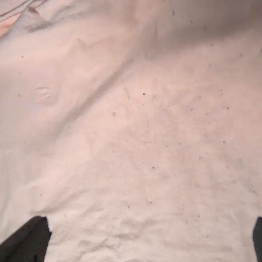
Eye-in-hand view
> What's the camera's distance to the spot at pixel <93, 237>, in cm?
26.8 cm
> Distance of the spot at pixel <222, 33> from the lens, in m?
0.169 m
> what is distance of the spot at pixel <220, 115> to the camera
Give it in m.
0.182 m
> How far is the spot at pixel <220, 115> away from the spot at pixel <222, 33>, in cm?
6.6 cm
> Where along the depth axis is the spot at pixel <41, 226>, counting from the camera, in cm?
9.5 cm
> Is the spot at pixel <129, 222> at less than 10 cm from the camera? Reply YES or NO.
NO
